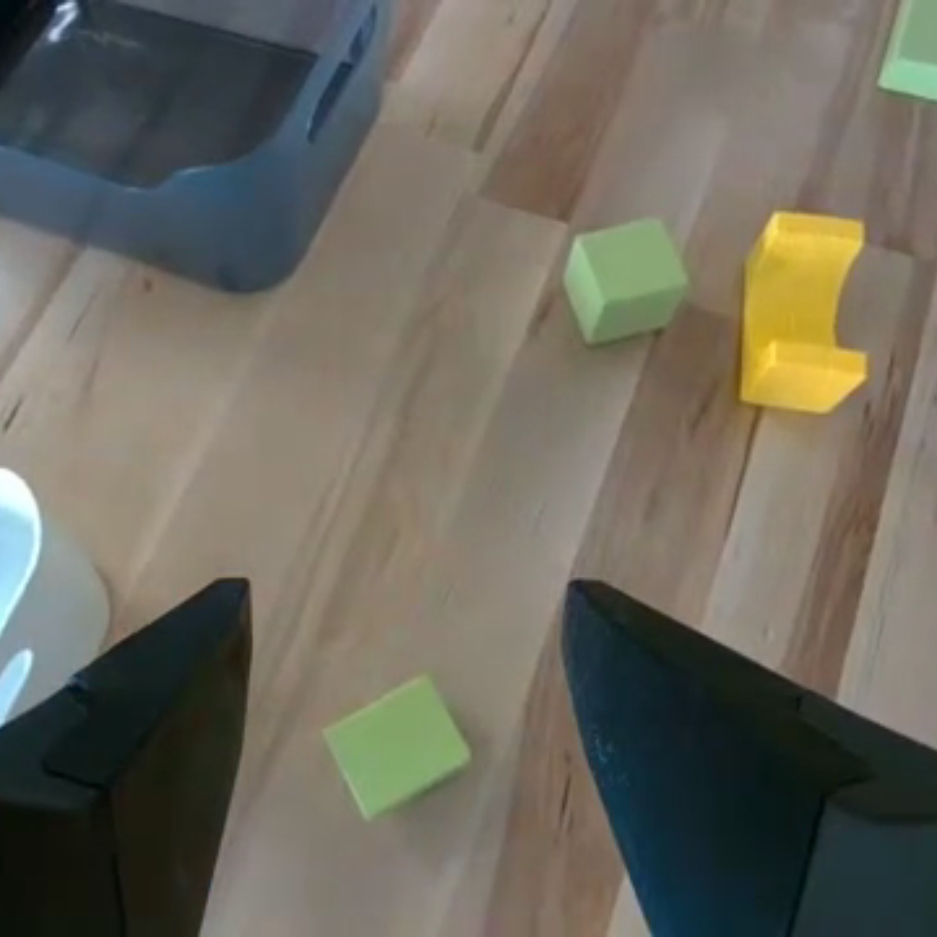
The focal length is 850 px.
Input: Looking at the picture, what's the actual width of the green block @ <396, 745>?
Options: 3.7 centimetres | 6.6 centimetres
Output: 3.7 centimetres
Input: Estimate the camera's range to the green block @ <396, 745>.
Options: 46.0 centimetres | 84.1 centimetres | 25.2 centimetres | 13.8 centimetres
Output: 25.2 centimetres
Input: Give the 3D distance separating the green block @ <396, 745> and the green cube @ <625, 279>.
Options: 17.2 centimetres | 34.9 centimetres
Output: 17.2 centimetres
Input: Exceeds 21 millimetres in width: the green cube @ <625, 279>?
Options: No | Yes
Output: Yes
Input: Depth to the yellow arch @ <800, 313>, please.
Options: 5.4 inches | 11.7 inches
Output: 11.7 inches
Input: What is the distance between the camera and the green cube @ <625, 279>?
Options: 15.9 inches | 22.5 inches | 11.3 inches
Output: 11.3 inches
